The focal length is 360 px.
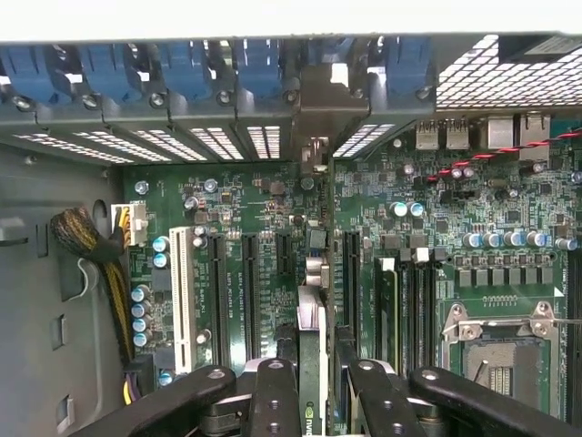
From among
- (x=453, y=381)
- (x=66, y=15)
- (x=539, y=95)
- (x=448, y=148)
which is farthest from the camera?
(x=448, y=148)

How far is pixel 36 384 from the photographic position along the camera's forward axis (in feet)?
0.477

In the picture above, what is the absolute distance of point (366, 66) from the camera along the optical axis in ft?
0.355

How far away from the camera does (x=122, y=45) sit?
92 millimetres

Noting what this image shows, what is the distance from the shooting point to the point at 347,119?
117 millimetres

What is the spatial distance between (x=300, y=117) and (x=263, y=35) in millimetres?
44

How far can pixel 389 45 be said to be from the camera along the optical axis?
9.4cm

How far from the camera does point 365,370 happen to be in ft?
0.330

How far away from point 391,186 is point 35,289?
189mm

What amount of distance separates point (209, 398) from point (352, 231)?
14.0cm

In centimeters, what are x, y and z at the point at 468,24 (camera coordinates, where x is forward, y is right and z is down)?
(6.9, 3.5, -3.9)

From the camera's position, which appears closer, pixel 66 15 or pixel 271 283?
pixel 66 15

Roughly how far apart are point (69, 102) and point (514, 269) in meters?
0.240

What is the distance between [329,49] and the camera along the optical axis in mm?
100

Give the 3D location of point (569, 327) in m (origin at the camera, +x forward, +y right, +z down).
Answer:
(0.225, 0.178, 0.066)

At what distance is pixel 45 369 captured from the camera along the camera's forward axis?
0.151 metres

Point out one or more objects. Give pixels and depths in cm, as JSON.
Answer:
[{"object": "gpu", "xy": [313, 350], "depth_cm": 13.2}, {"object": "CPU socket", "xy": [501, 337], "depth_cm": 22.4}, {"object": "green motherboard", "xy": [265, 210], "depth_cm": 21.8}]

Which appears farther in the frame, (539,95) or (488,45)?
(539,95)
